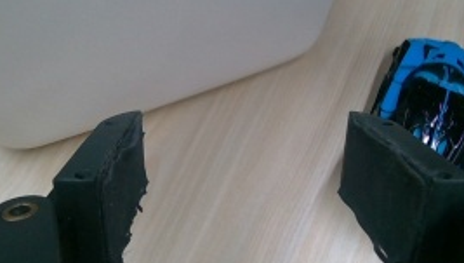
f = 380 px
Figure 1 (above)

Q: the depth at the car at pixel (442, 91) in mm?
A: 241
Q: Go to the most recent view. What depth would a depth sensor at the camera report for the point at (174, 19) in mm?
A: 194
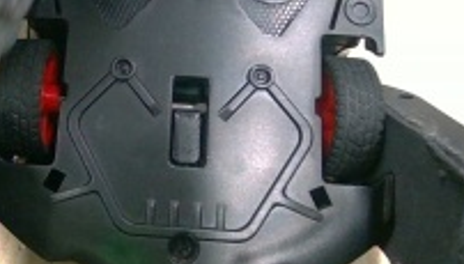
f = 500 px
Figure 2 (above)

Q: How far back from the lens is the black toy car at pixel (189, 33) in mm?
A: 83
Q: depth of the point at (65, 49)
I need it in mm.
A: 83
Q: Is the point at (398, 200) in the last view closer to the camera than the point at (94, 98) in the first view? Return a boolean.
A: true
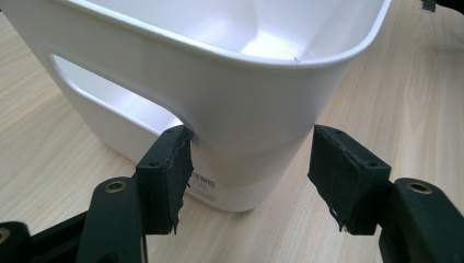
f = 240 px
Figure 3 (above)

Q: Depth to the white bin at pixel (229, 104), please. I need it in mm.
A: 76
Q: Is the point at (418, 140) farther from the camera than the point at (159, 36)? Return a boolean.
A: true
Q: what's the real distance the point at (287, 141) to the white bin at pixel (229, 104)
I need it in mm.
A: 31
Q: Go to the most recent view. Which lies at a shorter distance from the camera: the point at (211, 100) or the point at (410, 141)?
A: point at (211, 100)
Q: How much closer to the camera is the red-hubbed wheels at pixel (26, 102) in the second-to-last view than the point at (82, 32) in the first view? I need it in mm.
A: 98
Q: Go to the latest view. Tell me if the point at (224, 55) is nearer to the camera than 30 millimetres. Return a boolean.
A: false
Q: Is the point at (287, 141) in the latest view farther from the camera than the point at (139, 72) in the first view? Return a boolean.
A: false
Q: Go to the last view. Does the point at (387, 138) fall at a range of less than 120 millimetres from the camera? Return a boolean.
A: false
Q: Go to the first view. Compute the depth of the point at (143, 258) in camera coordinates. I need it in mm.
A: 212
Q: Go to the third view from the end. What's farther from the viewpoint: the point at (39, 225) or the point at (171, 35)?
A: point at (171, 35)
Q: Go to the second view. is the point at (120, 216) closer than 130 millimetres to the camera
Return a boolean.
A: true
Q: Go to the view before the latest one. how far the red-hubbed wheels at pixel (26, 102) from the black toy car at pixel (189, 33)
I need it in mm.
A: 29
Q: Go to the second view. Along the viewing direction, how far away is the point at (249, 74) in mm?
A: 84
